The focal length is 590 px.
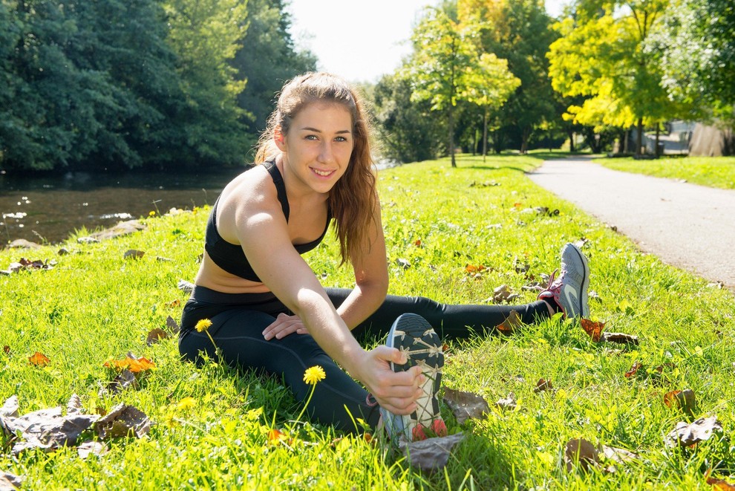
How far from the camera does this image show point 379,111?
40.8 meters

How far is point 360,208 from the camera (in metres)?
2.85

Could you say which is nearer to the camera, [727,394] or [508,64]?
[727,394]

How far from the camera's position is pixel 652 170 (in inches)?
654

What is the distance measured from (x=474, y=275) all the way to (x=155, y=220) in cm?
623

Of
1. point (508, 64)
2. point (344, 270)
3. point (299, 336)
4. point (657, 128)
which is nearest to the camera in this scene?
point (299, 336)

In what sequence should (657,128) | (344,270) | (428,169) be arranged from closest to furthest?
(344,270), (428,169), (657,128)

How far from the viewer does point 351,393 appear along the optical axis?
220 centimetres

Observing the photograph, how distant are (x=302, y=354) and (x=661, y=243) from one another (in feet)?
15.4

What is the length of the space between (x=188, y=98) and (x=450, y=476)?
29.5 meters

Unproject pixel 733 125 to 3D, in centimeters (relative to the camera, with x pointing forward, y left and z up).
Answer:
(2498, -1561, 509)

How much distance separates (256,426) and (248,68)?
3973 centimetres

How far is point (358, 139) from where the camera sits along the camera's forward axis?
2.83 metres

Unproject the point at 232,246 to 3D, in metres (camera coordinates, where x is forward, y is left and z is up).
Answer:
(2.66, 0.61, 0.00)

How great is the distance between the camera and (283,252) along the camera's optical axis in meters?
2.22

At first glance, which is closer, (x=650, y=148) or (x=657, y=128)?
(x=657, y=128)

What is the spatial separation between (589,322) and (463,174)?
13761 millimetres

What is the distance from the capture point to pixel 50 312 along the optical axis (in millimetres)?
3744

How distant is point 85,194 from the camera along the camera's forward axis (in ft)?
50.5

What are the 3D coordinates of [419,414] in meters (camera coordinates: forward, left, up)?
(2.04, -0.18, -0.59)

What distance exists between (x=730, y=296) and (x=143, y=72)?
89.5ft

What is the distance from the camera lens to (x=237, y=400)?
7.97 ft
